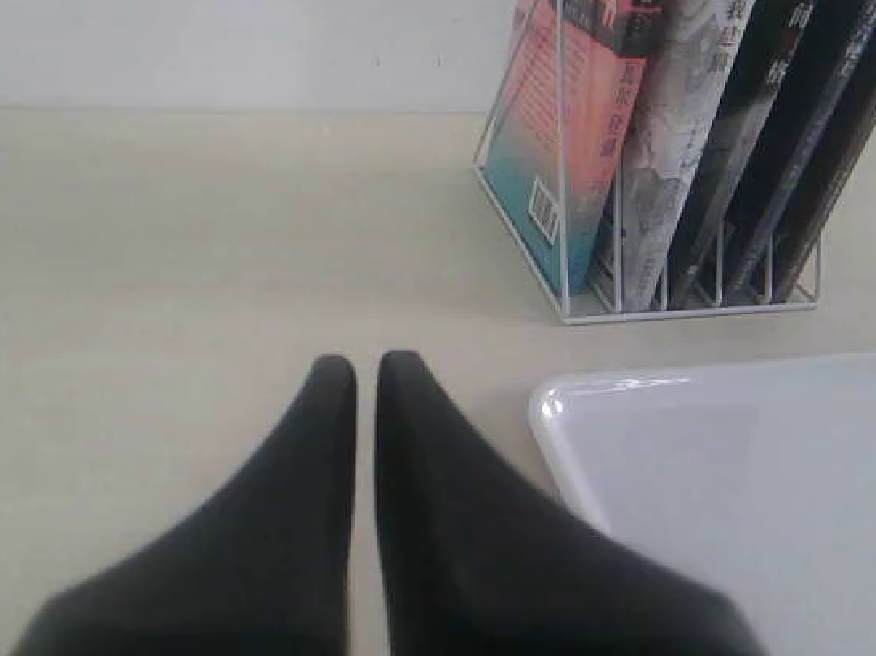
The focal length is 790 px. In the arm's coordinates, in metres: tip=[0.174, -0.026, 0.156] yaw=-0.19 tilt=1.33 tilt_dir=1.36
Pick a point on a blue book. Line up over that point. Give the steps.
Blue book: pixel (844, 18)
Going straight down, the gripper lands: below the image
Gap right in the image ≈ 0.231 m
Gap up in the image ≈ 0.295 m
Image right, in the arm's axes = (cos(yaw), sin(yaw)) = (cos(-0.19), sin(-0.19)) = (0.982, -0.189)
Image up, in the arm's axes = (-sin(yaw), cos(yaw)) = (0.189, 0.982)
Move = gap right × image right + gap up × image up = 0.231 × (0.982, -0.189) + 0.295 × (0.189, 0.982) = (0.283, 0.246) m
New position = tip + move = (0.174, -0.026) + (0.283, 0.246) = (0.457, 0.220) m
Length of the move = √(0.283² + 0.246²) = 0.375 m
Lined up to begin with (within 0.02 m)? 0.375 ≥ 0.02, so no
